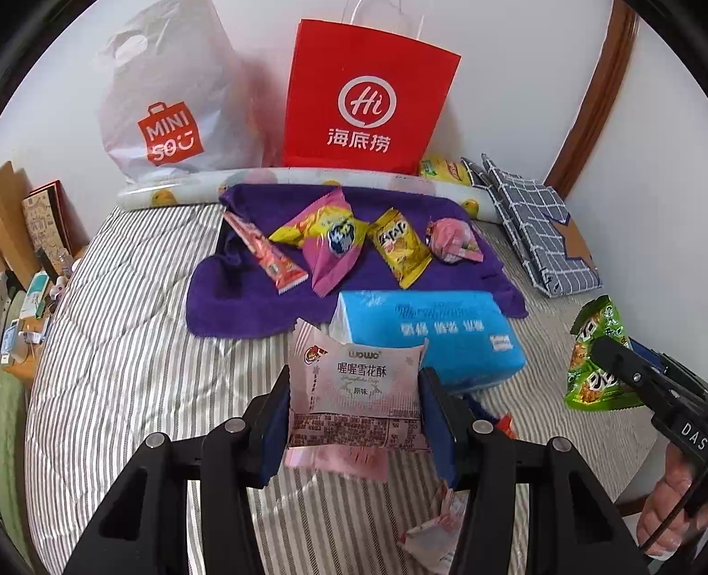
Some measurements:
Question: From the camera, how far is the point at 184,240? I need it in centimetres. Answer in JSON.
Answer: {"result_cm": 30.3}

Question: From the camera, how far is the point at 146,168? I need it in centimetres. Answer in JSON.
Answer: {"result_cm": 30.0}

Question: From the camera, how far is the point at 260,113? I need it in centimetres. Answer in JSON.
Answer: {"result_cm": 37.1}

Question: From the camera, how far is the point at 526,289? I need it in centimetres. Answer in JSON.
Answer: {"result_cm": 37.2}

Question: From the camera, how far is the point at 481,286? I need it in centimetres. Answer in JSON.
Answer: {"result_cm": 33.5}

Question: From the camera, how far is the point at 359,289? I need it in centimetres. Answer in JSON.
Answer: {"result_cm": 29.7}

